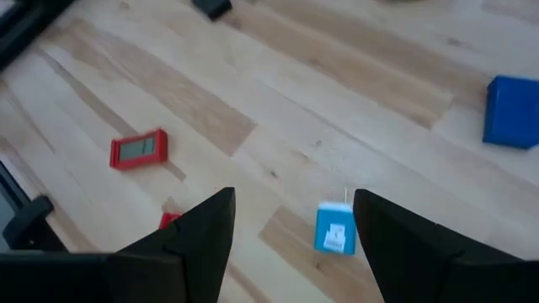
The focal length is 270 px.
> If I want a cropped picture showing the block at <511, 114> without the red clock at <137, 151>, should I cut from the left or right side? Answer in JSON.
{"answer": "left"}
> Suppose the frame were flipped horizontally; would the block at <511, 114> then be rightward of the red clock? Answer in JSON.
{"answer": "no"}
